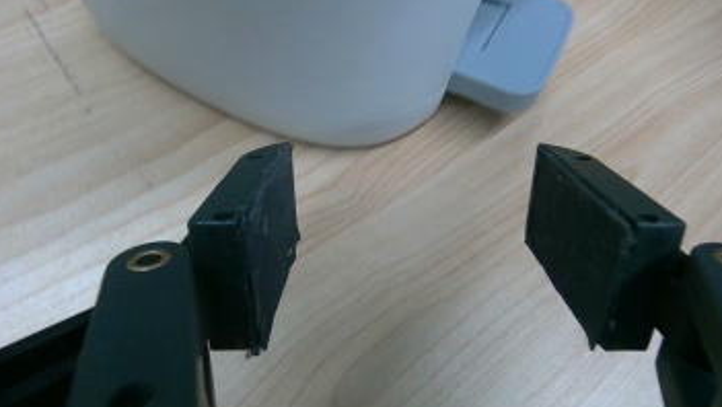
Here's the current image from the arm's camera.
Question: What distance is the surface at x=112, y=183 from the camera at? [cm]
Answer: 16.5

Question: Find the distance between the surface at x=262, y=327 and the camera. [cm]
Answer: 8.3

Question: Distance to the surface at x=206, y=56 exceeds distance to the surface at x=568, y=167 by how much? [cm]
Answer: 6.7

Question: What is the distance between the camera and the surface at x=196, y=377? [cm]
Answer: 5.3

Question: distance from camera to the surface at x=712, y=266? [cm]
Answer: 6.6

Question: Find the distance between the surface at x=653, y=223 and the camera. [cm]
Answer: 7.0

